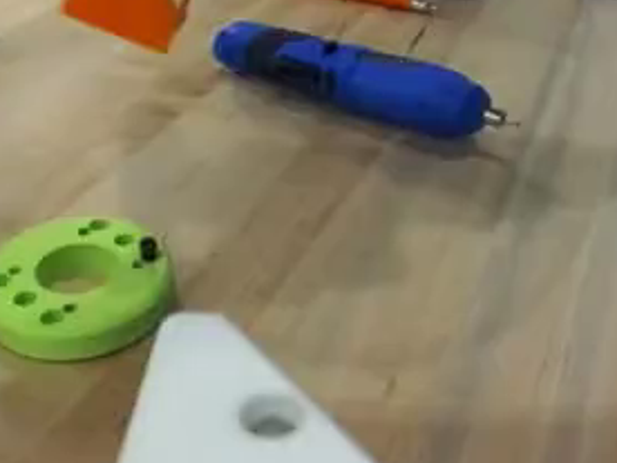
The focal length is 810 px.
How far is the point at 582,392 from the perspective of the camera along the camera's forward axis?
0.372m

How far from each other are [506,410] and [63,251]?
22.7 cm

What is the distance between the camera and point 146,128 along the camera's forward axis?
0.549 metres

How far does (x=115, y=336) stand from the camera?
1.232 feet

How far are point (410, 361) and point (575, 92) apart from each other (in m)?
0.325

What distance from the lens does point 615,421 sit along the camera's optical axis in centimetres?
35.9

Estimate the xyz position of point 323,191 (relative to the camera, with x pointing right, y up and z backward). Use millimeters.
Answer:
(9, 25, -495)

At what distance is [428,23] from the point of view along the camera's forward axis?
705 millimetres

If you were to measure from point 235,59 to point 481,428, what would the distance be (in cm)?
34.8

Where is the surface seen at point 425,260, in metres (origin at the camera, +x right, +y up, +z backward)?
(0.065, -0.016, -0.445)

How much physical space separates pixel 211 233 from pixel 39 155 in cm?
13.5

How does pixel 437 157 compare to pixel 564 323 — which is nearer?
pixel 564 323

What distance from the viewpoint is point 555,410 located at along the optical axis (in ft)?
1.191

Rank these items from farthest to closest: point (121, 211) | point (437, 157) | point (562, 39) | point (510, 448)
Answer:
point (562, 39) > point (437, 157) > point (121, 211) > point (510, 448)

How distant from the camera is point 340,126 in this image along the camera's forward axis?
560 millimetres

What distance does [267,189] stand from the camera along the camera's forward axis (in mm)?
496

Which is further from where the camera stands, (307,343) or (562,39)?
(562,39)

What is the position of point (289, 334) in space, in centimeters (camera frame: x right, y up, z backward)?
(-0.9, -5.0, -39.9)

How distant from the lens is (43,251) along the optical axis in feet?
1.350

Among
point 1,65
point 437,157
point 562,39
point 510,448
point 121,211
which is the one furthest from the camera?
point 562,39

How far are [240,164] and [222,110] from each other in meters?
0.070

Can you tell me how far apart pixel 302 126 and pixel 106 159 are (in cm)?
13.1
